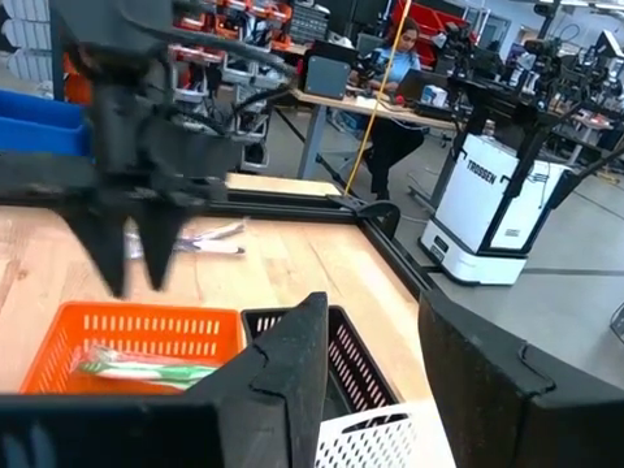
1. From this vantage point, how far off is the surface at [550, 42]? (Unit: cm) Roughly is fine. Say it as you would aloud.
One hundred sixty centimetres.
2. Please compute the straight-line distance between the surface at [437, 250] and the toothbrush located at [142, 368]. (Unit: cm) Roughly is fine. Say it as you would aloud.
Two hundred thirty-six centimetres.
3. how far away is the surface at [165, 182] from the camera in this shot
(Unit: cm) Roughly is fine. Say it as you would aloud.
Thirty-one centimetres.
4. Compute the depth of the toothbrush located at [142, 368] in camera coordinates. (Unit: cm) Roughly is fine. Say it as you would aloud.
Thirty-five centimetres.
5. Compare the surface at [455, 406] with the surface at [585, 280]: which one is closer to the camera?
The surface at [455, 406].
